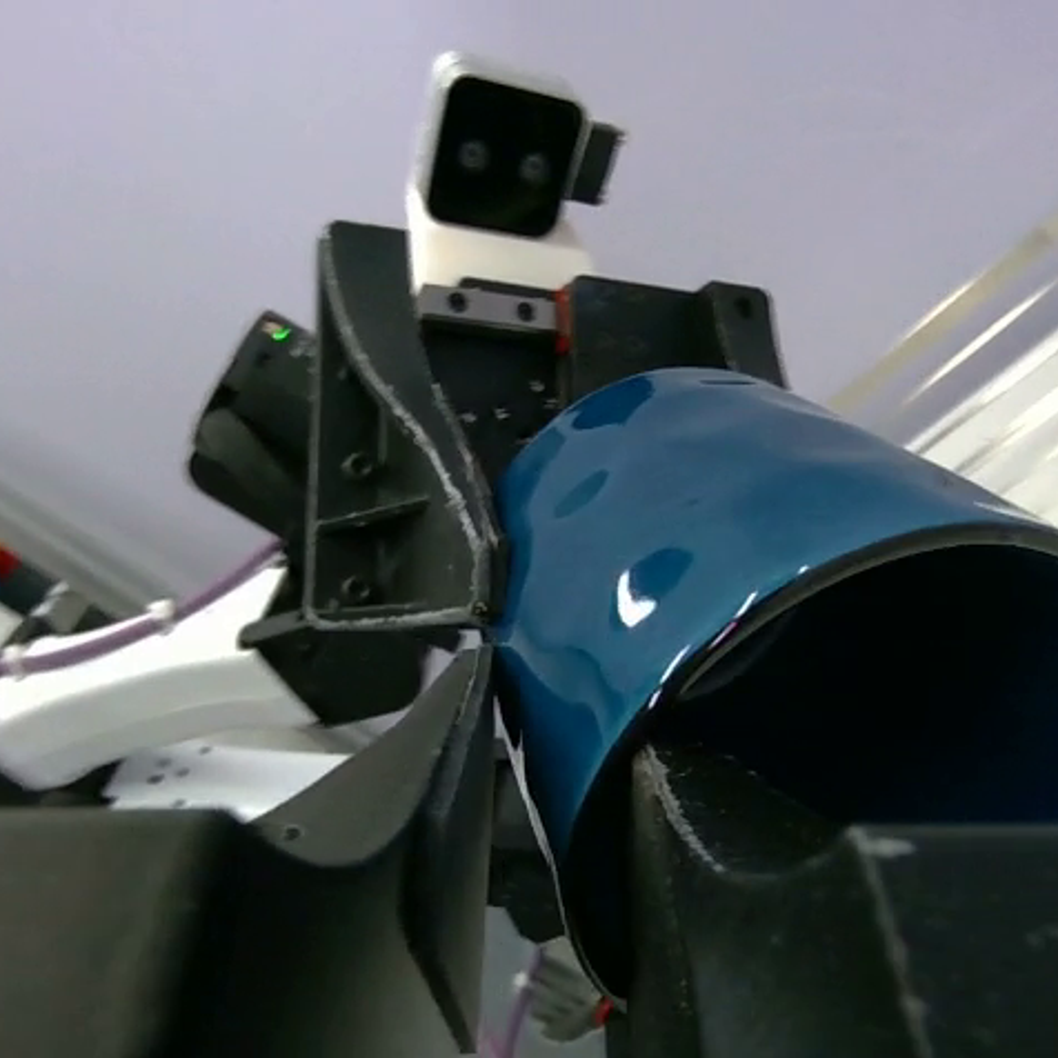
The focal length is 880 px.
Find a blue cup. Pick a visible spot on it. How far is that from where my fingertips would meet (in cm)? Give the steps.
Where the fingertips would meet: pixel (547, 652), depth ~ 14.9 cm
Blue cup: pixel (752, 579), depth ~ 10.4 cm
Forward = object depth - fingertip depth = 10.4 - 14.9 = -4.5 cm
Right of the fingertips ~ 2.5 cm
Down from the fingertips ~ -1.4 cm
Distance = sqrt(forward**2 + right**2 + down**2) = sqrt((-4.5)**2 + 2.5**2 + (-1.4)**2) = 5.3 cm
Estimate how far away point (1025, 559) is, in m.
0.126
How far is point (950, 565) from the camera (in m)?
0.144
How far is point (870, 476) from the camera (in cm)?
11.4
